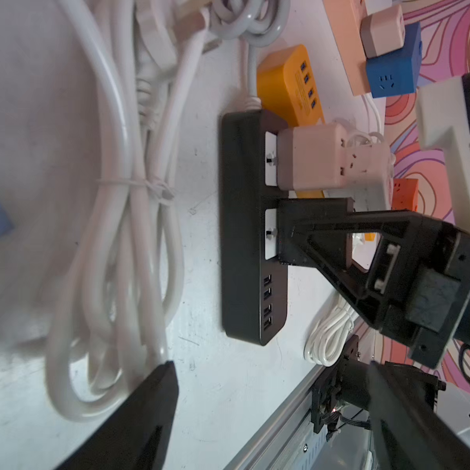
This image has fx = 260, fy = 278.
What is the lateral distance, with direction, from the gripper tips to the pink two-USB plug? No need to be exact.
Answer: Right 3 centimeters.
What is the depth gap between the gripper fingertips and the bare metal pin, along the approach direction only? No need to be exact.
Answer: 11 centimeters.
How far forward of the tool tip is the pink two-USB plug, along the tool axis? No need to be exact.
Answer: 12 centimeters.
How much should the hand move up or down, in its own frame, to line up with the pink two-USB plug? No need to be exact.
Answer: Up 5 centimeters.
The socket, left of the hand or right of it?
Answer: Left.
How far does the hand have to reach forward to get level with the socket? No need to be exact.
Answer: 10 centimeters.
